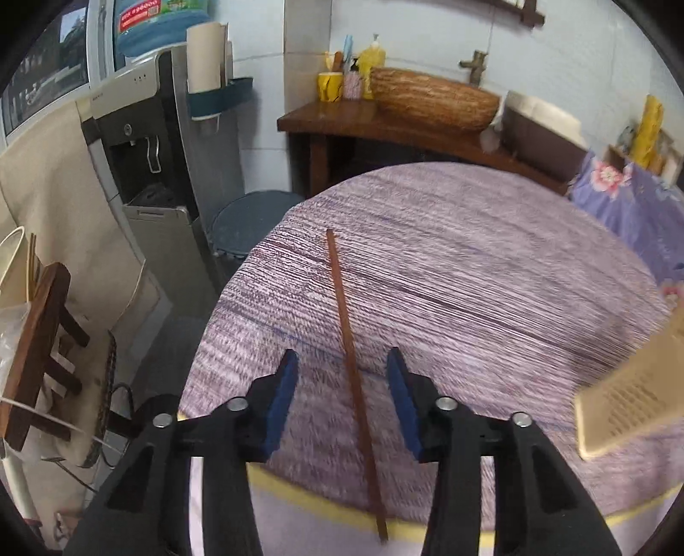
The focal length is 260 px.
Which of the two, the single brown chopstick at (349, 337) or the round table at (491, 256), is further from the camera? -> the round table
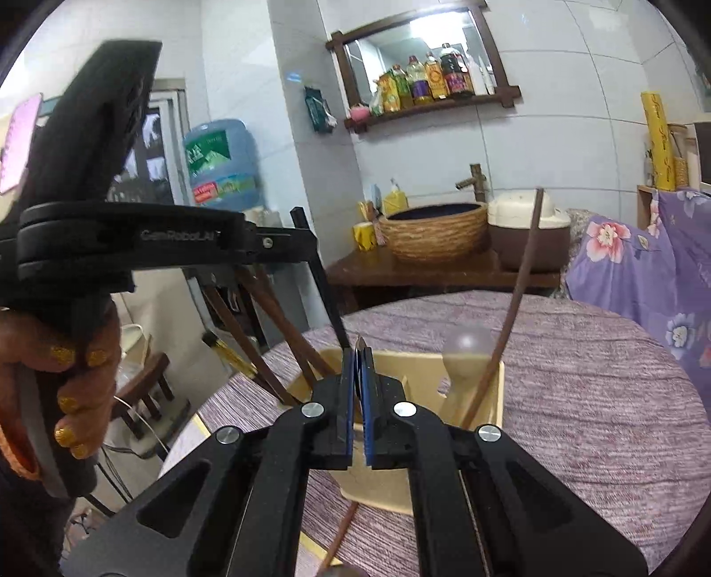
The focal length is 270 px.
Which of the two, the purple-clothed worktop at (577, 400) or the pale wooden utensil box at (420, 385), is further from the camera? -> the purple-clothed worktop
